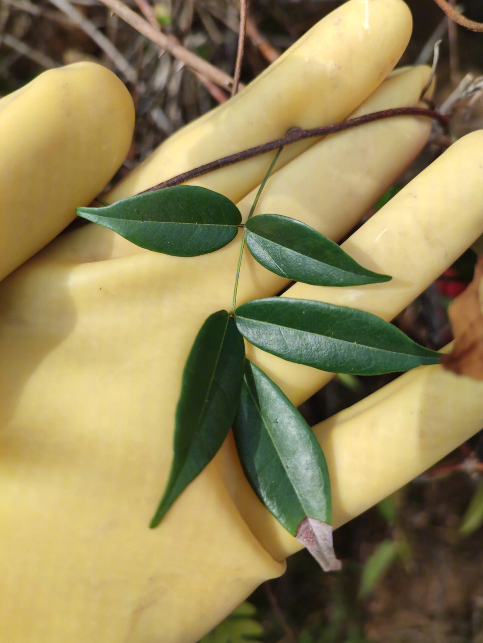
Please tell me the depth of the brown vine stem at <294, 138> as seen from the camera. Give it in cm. 22.7
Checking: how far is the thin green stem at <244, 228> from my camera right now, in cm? 21.9
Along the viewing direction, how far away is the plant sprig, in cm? 21.2
